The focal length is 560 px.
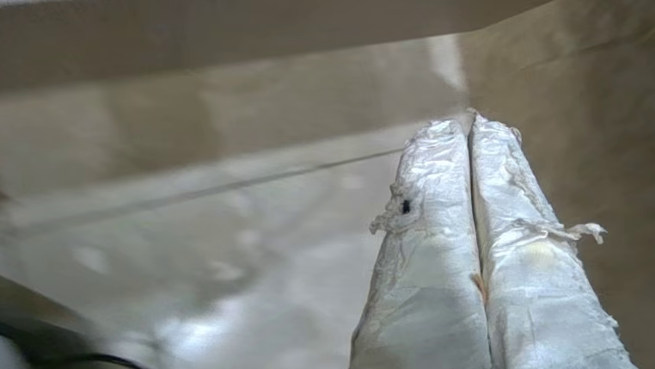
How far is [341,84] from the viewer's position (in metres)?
0.718

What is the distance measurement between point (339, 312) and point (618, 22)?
49.5 cm

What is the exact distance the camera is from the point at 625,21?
1.518 ft

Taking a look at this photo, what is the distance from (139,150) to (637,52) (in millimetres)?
530

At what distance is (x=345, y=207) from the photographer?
740 mm

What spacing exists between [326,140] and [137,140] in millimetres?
216

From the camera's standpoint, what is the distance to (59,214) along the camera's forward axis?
647mm

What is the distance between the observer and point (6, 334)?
0.461 m

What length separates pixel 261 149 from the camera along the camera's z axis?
0.697m

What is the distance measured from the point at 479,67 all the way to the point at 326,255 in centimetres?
31.9

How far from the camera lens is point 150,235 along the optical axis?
0.683 meters

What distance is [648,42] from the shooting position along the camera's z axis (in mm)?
444

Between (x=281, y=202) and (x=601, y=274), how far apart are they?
15.41 inches

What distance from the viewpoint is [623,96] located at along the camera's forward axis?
1.599 feet

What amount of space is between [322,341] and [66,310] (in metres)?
0.301

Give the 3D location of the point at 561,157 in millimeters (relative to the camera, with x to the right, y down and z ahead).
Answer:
(264, -30, 597)

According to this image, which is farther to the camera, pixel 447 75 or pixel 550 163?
pixel 447 75

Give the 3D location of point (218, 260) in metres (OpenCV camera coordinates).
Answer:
(-0.129, 0.092, 0.708)

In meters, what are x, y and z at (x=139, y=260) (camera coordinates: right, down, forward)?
(-0.212, 0.087, 0.684)
